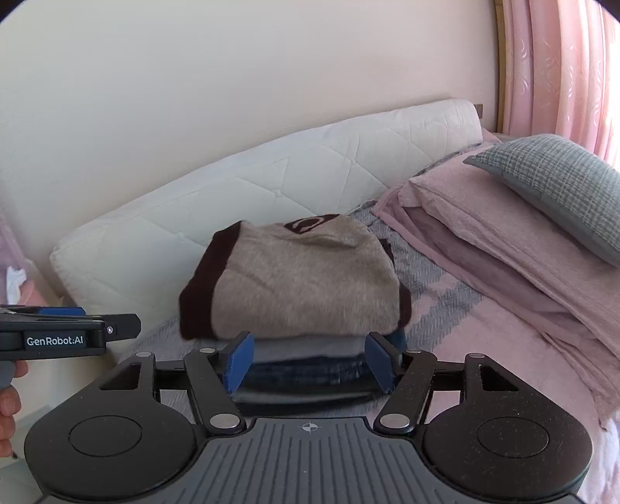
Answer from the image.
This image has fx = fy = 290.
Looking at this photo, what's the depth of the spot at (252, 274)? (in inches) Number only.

13.2

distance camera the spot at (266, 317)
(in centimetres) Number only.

30.9

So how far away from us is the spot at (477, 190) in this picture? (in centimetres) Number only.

51.2

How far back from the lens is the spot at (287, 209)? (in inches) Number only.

23.9

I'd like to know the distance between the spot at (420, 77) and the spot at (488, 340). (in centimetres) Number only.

92.7

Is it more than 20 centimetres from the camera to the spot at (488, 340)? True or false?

true

